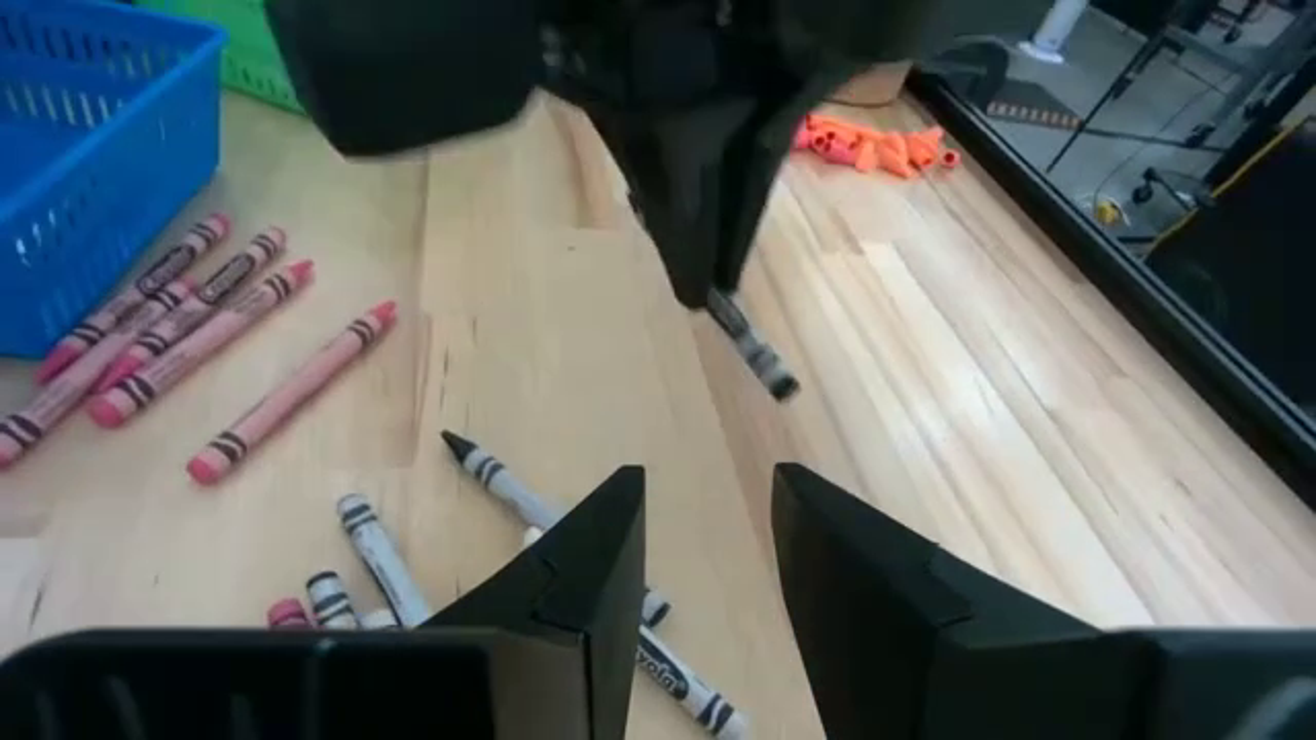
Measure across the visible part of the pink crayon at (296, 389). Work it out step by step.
Real span ≈ 9.1 cm
Opposite edges: (193, 478), (396, 304)
Apparent span = √((396 - 193)² + (478 - 304)²) = 267 px
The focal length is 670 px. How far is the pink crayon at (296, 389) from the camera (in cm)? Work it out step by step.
Depth = focal length × real span / apparent span = 670 × 9.1 / 267 = 22.8 cm
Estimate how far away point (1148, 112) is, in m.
3.245
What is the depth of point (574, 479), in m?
0.224
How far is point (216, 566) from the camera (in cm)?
17.9
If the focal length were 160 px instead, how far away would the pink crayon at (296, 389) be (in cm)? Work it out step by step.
Depth = focal length × real span / apparent span = 160 × 9.1 / 267 = 5.5 cm
